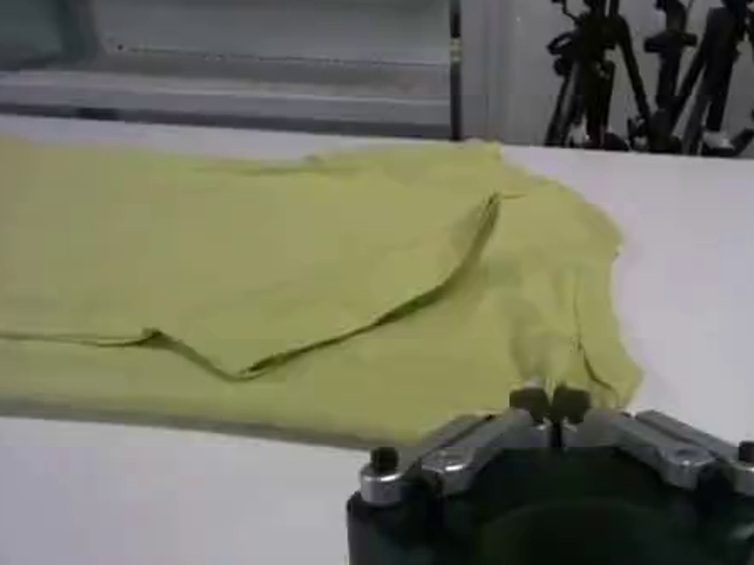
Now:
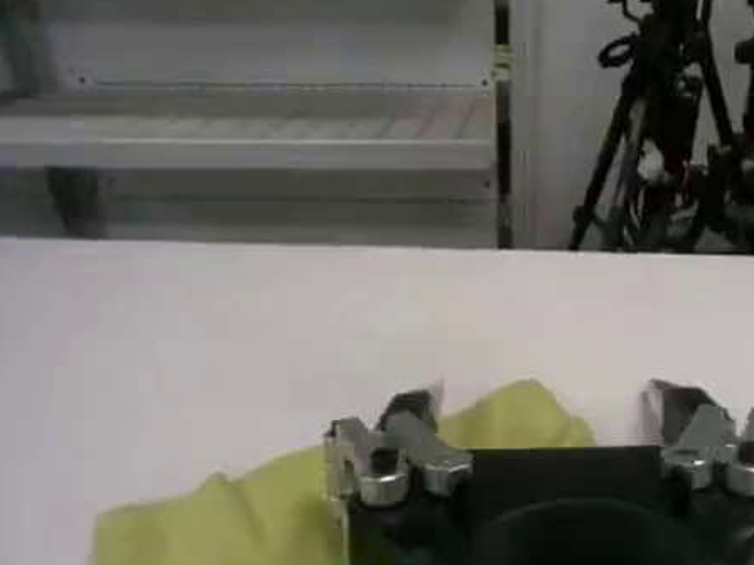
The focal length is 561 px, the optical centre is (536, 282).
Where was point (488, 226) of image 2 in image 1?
hidden
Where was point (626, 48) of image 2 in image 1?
[568, 40]
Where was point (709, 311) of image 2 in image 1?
[535, 170]
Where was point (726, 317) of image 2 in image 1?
[543, 172]
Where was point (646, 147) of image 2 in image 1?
[580, 118]
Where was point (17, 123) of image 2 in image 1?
[75, 76]
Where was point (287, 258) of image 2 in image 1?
[299, 141]
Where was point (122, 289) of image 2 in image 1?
[203, 148]
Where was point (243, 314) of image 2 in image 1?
[275, 159]
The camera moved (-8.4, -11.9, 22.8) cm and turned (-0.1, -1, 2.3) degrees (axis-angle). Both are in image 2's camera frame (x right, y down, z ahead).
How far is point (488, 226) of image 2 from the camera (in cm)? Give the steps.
Match in image 1: hidden, so can't triangulate
Depth ≈ 118.2 cm
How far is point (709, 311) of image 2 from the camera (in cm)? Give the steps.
Match in image 1: (535, 170)
Lens distortion: small
With the camera's turn undone = (535, 170) rotated by (0.1, 1, -2.3) degrees = (540, 169)
Disparity in x = 540 - 709 = -169 px
Pixels from centre = 540 - 536 = 4 px
Depth = (focal length * move right - pixels from centre * move ahead) / disparity = (561 * (-8.4) - 4 * 22.8) / (-169) = (-4712.4 - 91.2) / (-169) = -4803.6 / (-169) = 28.4 cm
